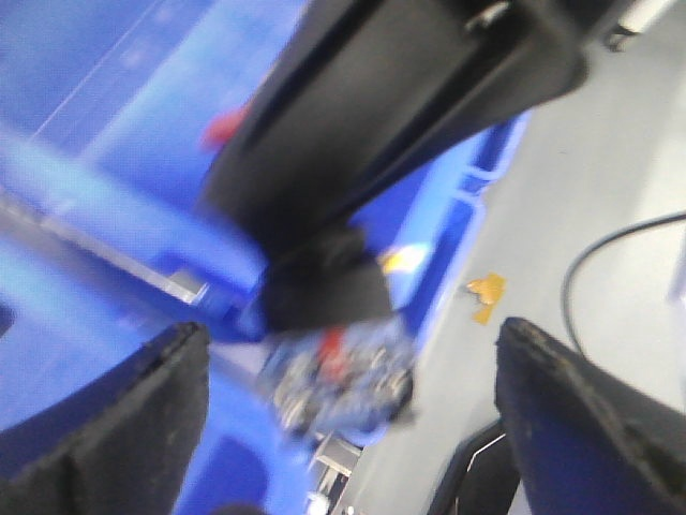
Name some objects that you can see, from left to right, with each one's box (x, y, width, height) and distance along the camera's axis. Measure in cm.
- red object: [318, 327, 29, 55], 13.2 cm
- yellow object: [467, 273, 39, 52], 126.5 cm

